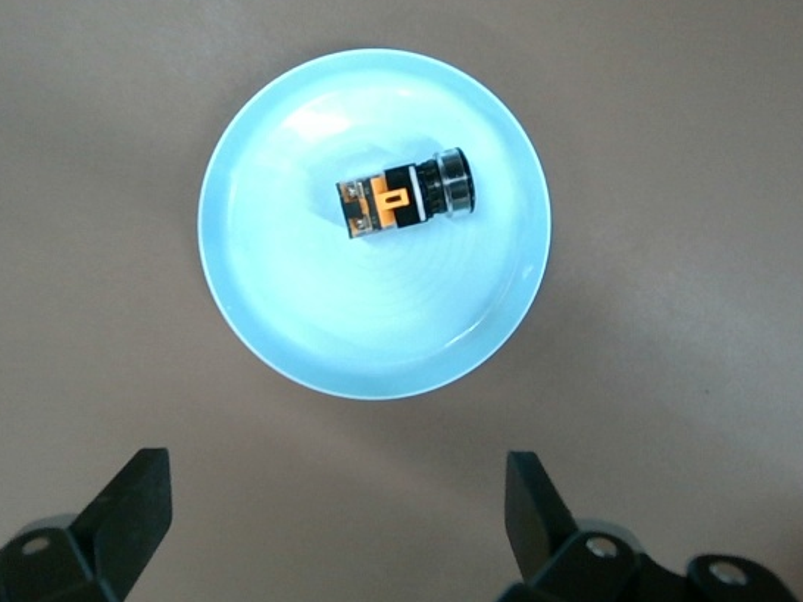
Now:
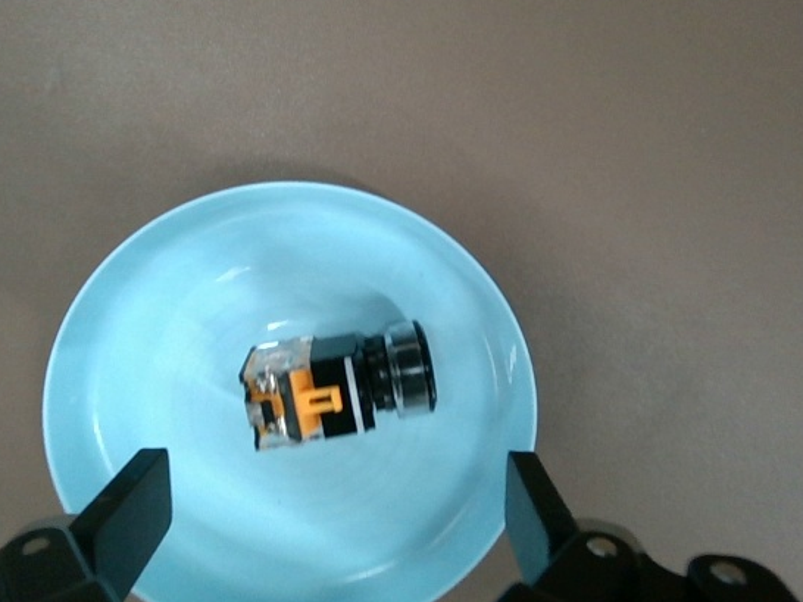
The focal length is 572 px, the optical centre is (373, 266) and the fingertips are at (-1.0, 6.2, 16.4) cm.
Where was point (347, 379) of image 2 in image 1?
[411, 182]
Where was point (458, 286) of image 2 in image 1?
[487, 126]
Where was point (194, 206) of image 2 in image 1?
[293, 74]
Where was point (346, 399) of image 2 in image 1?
[412, 197]
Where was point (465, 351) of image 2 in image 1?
[495, 176]
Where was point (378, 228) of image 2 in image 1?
[425, 84]
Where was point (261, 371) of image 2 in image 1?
[350, 181]
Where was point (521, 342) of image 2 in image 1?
[536, 162]
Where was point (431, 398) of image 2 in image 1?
[472, 200]
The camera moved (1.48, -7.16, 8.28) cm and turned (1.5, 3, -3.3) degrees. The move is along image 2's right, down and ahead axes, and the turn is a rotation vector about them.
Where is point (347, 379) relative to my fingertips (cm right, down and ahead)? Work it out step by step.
In image 1: (411, 182)
Lens distortion: small
Without the rotation = (411, 182) rotated by (-1.5, -3, 3.3) degrees = (385, 199)
Parallax in y = 199 - 379 = -180 px
Pixels from centre = 199 - 266 = -67 px
Depth = (focal length * move down - pixels from centre * move ahead) / parallax = (572 * (-7.16) - (-67) * 8.28) / (-180) = (-4095.52 - (-554.76)) / (-180) = -3540.76 / (-180) = 19.7 cm
Right of the camera = (x - centre x) * depth / focal length = (347 - 373) * 19.7 / 572 = -0.9 cm
Down from the camera = (y - centre y) * depth / focal length = (379 - 266) * 19.7 / 572 = 3.9 cm
Offset = (right, down, depth) - fingertips = (-0.9, 3.9, 19.7) - (-1.0, 6.2, 16.4) = (0.1, -2.3, 3.3) cm
Between the fingers? no
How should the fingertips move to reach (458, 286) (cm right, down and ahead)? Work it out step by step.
In image 1: (487, 126)
Lens distortion: small
Without the rotation = (487, 126) rotated by (-1.5, -3, 3.3) degrees = (463, 149)
Parallax in y = 149 - 286 = -137 px
Pixels from centre = 149 - 266 = -117 px
Depth = (focal length * move down - pixels from centre * move ahead) / parallax = (572 * (-7.16) - (-117) * 8.28) / (-137) = (-4095.52 - (-968.76)) / (-137) = -3126.76 / (-137) = 22.8 cm
Right of the camera = (x - centre x) * depth / focal length = (458 - 373) * 22.8 / 572 = 3.4 cm
Down from the camera = (y - centre y) * depth / focal length = (286 - 266) * 22.8 / 572 = 0.8 cm
Offset = (right, down, depth) - fingertips = (3.4, 0.8, 22.8) - (-1.0, 6.2, 16.4) = (4.4, -5.4, 6.4) cm
Between the fingers? no
